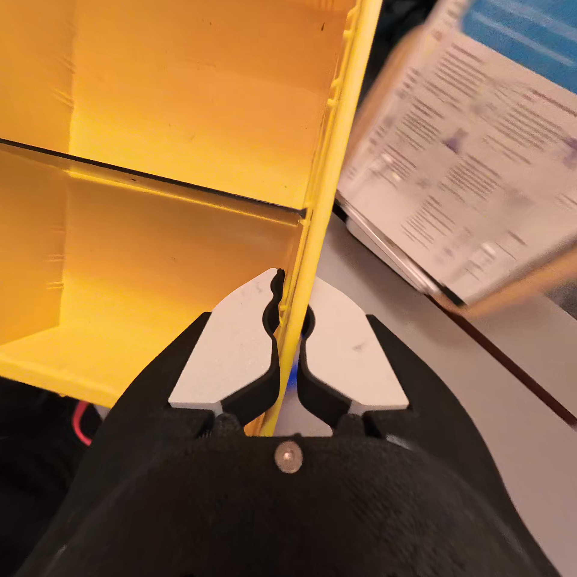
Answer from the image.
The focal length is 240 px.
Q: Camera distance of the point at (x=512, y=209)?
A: 28.4cm.
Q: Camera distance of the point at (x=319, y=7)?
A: 15.1cm.
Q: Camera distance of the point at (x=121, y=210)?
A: 19.1cm.
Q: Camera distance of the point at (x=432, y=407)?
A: 6.3cm.
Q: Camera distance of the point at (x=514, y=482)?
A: 38.0cm.
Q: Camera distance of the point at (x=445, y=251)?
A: 34.6cm.
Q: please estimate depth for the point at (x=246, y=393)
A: 6.7cm.
